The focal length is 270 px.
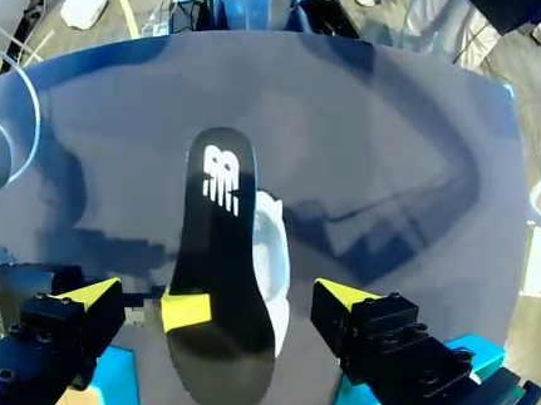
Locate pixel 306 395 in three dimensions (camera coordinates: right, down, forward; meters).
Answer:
(0.093, 0.384, 0.426)

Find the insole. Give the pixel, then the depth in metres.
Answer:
(216, 238), 0.202 metres

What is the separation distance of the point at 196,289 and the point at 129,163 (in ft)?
1.082

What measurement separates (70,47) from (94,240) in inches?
64.16

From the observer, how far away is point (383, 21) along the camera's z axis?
1.297 meters

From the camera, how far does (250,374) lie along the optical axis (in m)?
0.191

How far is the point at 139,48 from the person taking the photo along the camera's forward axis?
16.96 inches

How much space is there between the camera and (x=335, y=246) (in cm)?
44.2

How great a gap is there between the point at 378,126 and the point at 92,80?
0.587 m

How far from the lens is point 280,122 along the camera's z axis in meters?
0.444

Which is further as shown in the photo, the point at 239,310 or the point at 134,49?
the point at 134,49

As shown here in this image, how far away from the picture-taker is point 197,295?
0.617 ft

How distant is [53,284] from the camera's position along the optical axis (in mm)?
138

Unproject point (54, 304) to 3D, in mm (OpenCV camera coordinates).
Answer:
(-68, 36, 61)

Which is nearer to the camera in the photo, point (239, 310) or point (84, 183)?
point (239, 310)

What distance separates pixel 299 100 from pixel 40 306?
46.5 centimetres

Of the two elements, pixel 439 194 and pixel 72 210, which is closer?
pixel 72 210

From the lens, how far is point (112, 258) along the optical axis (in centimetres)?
41.1
